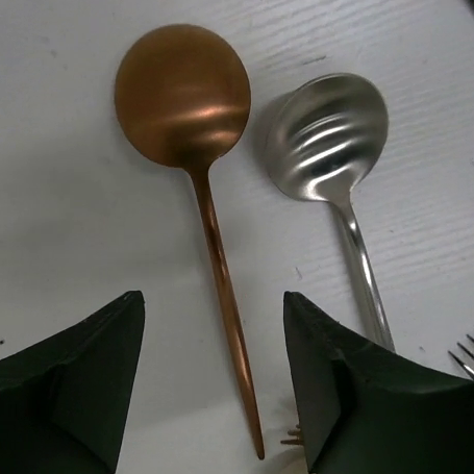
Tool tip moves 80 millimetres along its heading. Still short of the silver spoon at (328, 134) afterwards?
no
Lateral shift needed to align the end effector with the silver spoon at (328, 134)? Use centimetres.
right by 4 centimetres
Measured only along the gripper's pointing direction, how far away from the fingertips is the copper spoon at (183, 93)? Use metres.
0.05 metres
